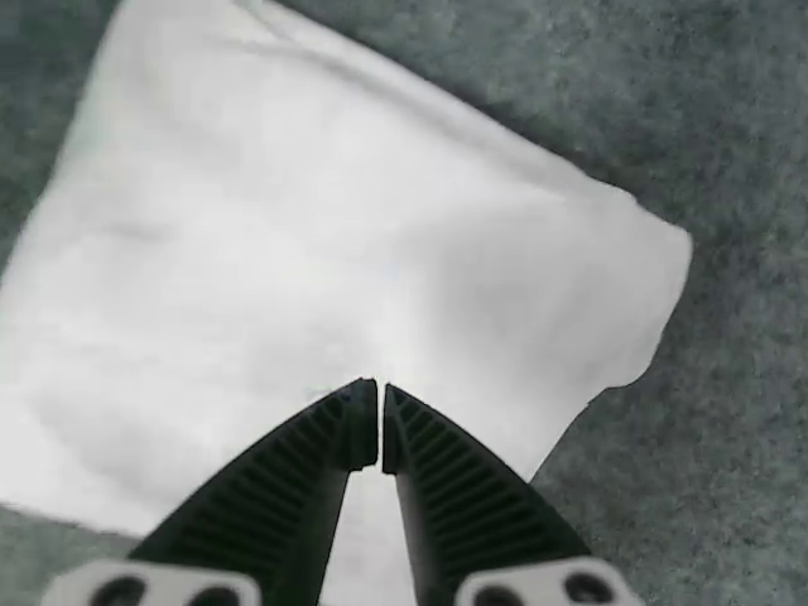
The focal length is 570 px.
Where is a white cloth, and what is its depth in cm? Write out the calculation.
Location: (275, 220)
Opposite edges: (36, 209), (562, 432)
Size in pixels = sqrt((562 - 36)^2 + (432 - 209)^2) = 571 px
True size ≈ 18.2 cm
Distance = focal length * true size / size in pixels = 570 * 18.2 / 571 = 18.2 cm
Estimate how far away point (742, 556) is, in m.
0.219
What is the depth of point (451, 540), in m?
0.085
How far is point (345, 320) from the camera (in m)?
0.184
